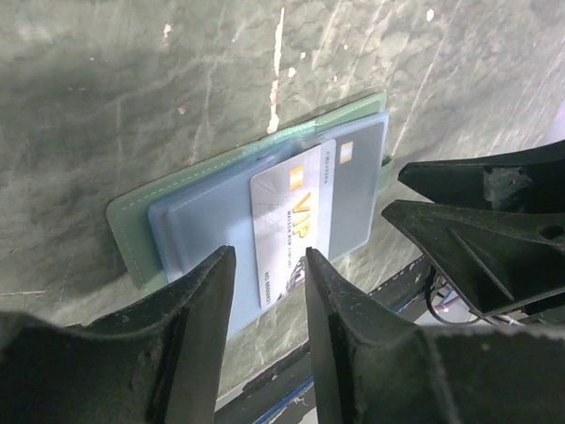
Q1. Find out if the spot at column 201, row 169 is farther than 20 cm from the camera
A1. no

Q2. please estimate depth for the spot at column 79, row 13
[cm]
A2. 9.7 cm

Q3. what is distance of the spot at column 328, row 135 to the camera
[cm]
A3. 17.7 cm

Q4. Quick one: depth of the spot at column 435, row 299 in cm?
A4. 50.5 cm

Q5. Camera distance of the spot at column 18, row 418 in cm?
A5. 4.3 cm

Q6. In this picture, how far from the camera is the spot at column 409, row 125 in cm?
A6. 24.9 cm

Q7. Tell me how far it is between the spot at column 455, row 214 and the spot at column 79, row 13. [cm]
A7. 17.7 cm

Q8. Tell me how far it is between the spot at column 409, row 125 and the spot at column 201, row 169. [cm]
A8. 16.4 cm

